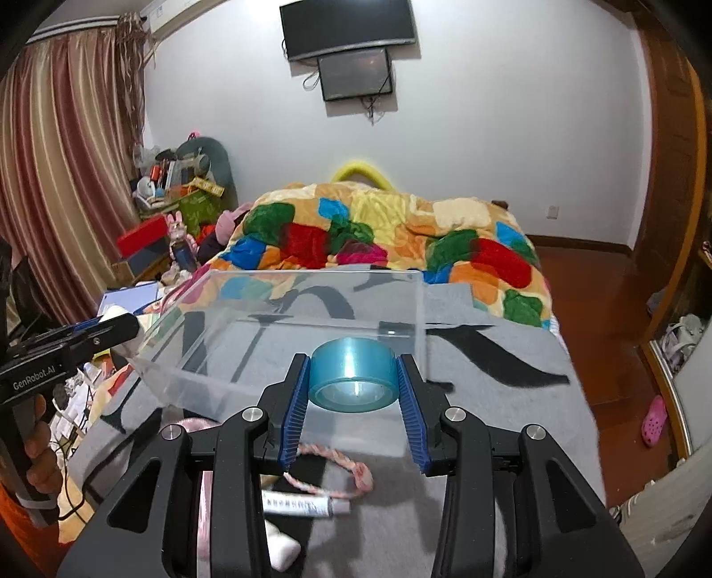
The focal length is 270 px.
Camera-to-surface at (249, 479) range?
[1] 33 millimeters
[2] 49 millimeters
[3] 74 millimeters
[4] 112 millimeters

2

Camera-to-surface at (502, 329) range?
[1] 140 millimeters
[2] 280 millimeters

2

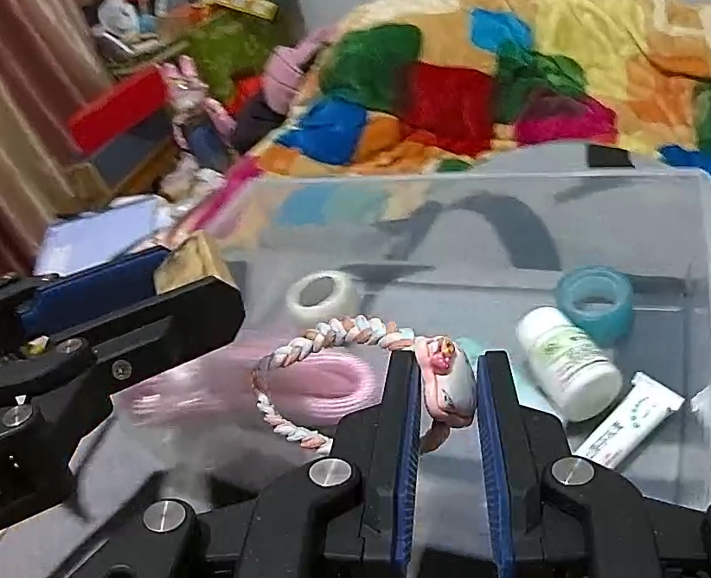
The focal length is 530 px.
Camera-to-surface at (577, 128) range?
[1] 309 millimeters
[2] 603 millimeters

2

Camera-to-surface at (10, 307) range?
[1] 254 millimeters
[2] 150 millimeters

2

